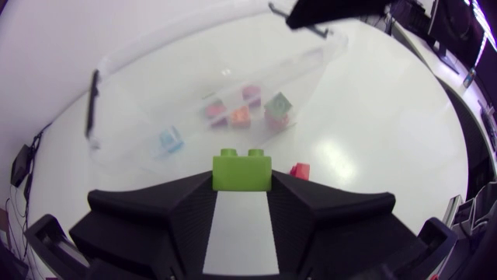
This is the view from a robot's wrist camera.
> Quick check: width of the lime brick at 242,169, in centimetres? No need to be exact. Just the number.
2
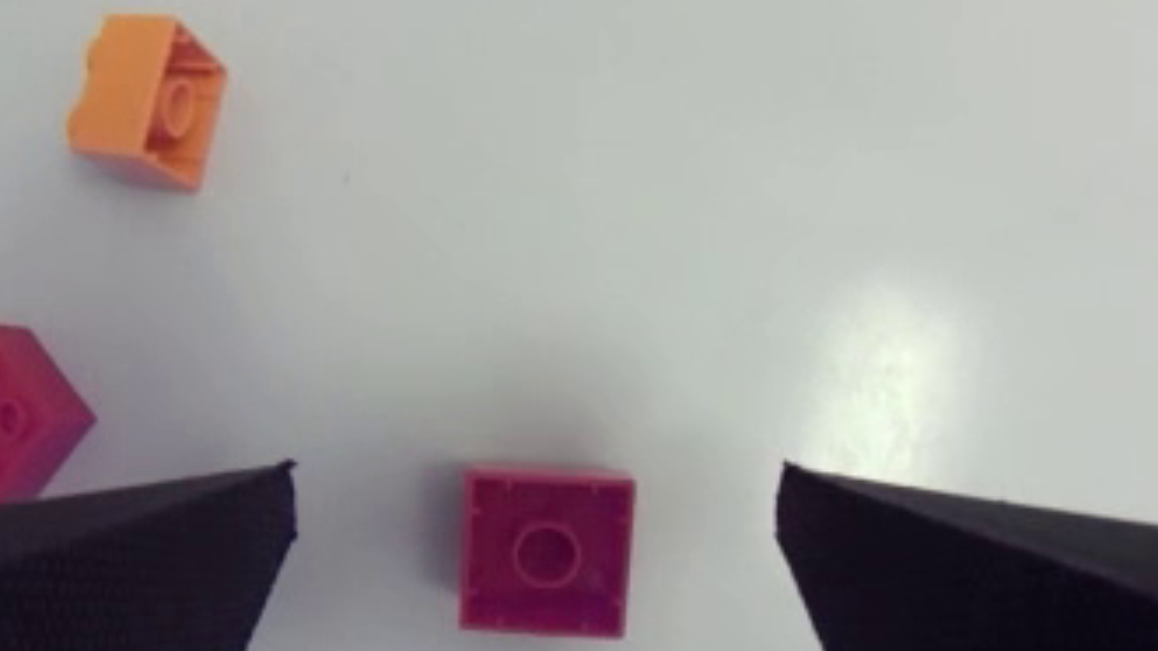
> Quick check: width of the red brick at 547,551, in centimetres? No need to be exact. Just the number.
3
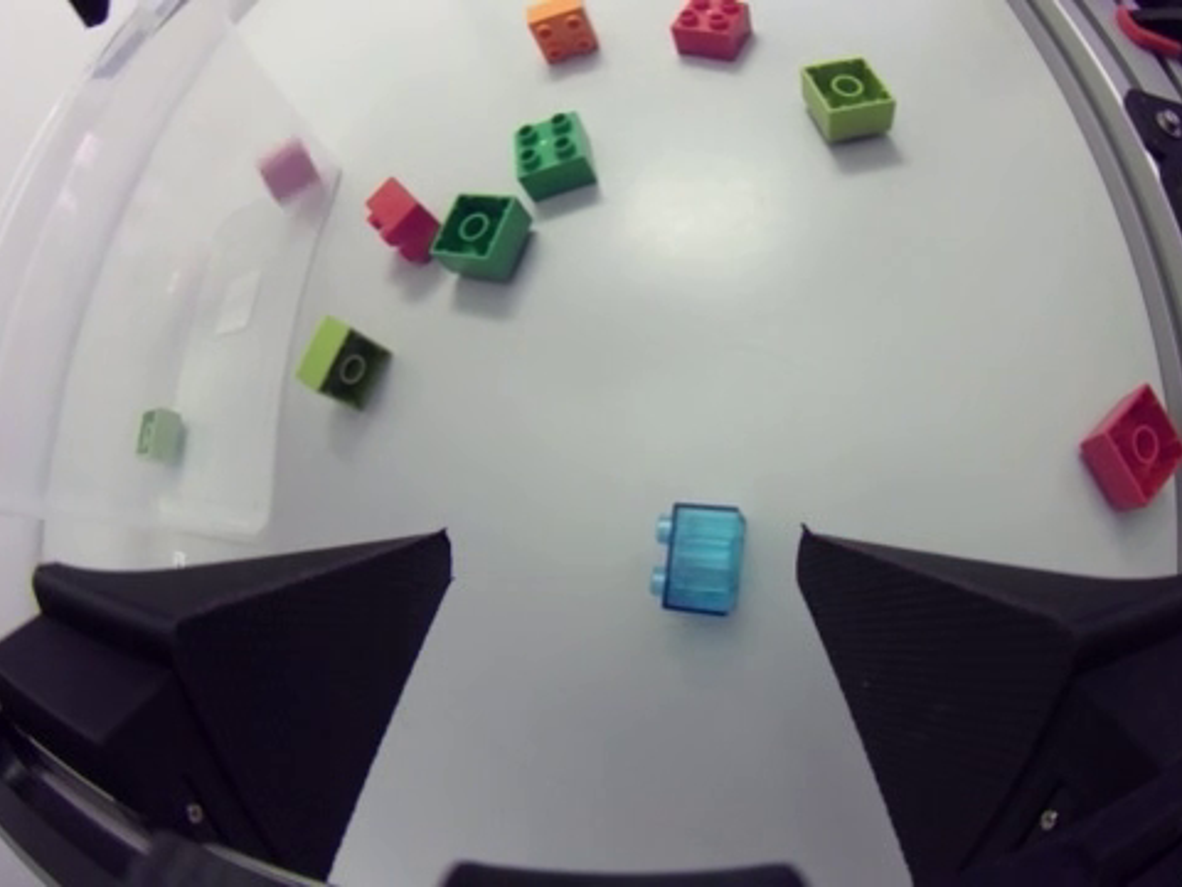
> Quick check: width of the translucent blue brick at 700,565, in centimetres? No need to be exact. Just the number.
2
